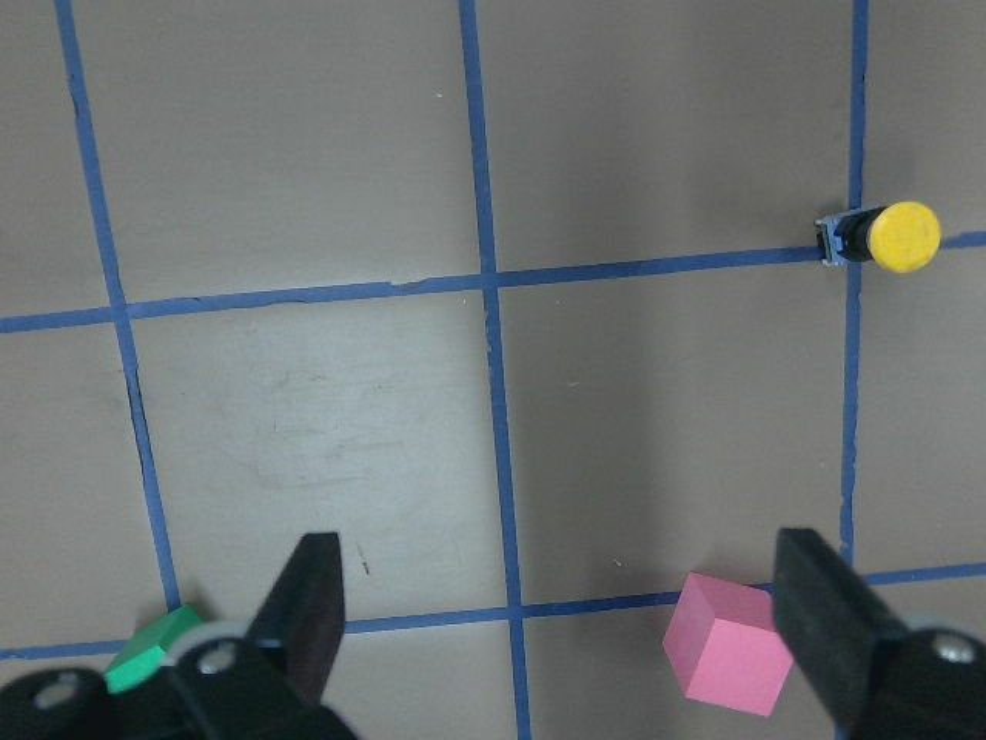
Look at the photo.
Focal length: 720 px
1. Let me know the depth of the pink cube at pixel [724, 646].
About 46.1 cm.
2. Vertically, in the gripper's view, how far is the pink cube at pixel [724, 646] from the jaws' center line?
Down 19.9 cm.
3. sideways offset the pink cube at pixel [724, 646] vs gripper
Right 12.3 cm.
